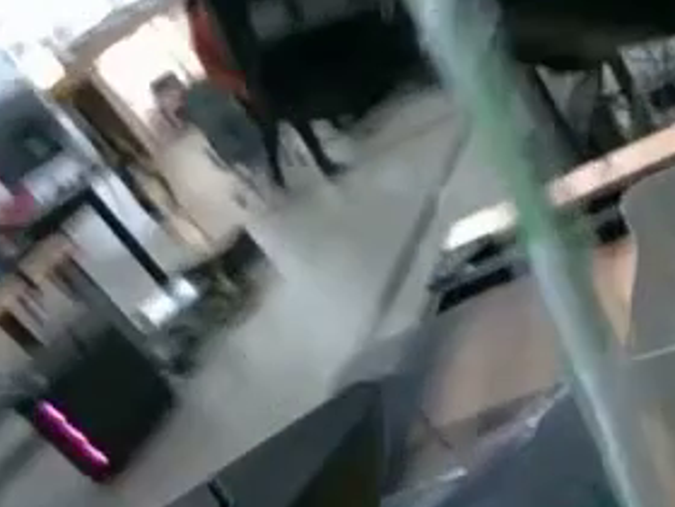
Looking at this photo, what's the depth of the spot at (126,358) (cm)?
375.9 centimetres
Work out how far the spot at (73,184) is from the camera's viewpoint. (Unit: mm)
4272 millimetres
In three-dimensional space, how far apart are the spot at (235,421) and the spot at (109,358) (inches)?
28.8 inches
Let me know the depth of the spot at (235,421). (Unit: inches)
129.5 inches
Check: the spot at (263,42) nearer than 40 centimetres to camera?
Yes
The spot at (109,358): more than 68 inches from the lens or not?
Yes
